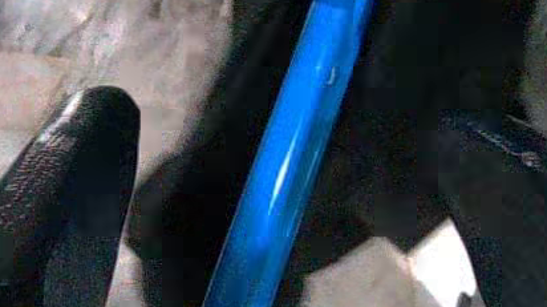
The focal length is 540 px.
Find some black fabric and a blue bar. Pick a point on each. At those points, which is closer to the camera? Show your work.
Black fabric: at (51, 234), depth ≈ 6.2 cm
Blue bar: at (260, 239), depth ≈ 9.1 cm
Comparison: 6.2 < 9.1
Closer to the camera: black fabric
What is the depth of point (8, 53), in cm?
122.0
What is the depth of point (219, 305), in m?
0.089
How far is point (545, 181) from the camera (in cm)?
7.0
